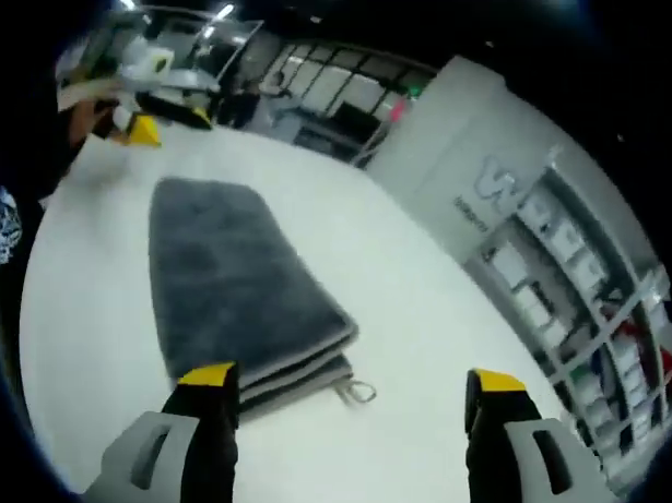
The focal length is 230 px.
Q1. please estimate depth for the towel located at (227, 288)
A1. 0.214 metres

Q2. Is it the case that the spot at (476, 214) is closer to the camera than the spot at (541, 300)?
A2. nope

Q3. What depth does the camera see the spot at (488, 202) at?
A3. 2.237 metres

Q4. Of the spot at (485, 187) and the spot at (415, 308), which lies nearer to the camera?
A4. the spot at (415, 308)

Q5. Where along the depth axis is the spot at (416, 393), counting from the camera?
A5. 0.260 metres

